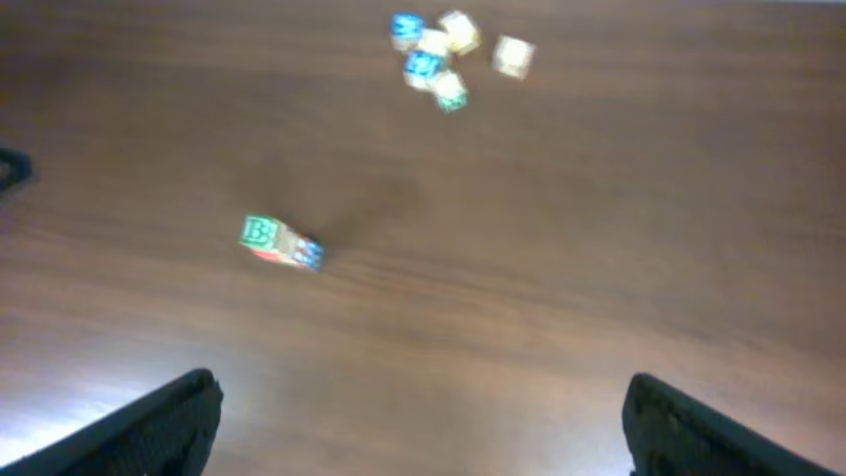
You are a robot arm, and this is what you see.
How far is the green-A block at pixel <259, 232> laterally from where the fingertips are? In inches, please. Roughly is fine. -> 6 in left
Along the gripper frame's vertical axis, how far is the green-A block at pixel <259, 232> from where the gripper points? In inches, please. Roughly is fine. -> 4 in down
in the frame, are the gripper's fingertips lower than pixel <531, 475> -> no
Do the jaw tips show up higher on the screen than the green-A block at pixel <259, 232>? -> no
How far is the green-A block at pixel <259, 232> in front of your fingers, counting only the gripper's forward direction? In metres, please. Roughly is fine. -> 0.30 m
